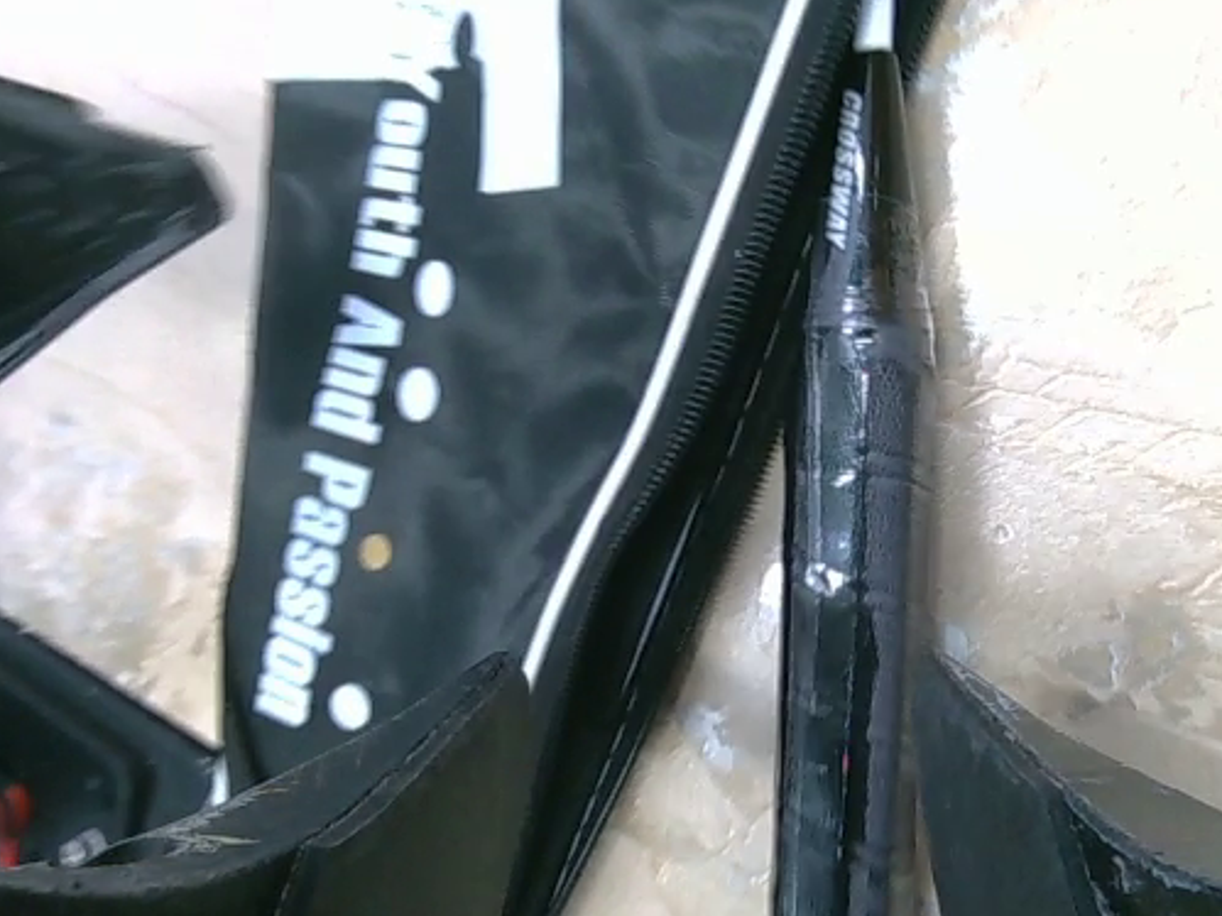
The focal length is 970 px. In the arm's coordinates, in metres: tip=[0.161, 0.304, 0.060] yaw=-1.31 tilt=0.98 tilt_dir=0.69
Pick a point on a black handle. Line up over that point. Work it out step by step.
Black handle: pixel (855, 569)
Going straight down, the gripper lands at: (797, 657)
Error right in the image ≈ 0.012 m
Error up in the image ≈ 0.017 m
Image right, in the arm's axes = (cos(yaw), sin(yaw)) = (cos(-1.31), sin(-1.31)) = (0.258, -0.966)
Image up, in the arm's axes = (-sin(yaw), cos(yaw)) = (0.966, 0.258)
Move = error right × image right + error up × image up = 0.012 × (0.258, -0.966) + 0.017 × (0.966, 0.258) = (0.020, -0.007) m
Target = tip + move = (0.161, 0.304) + (0.020, -0.007) = (0.181, 0.297) m
Length of the move = √(0.020² + (-0.007)²) = 0.021 m
Lined up already (within 0.02 m)? 0.021 ≥ 0.02, so no
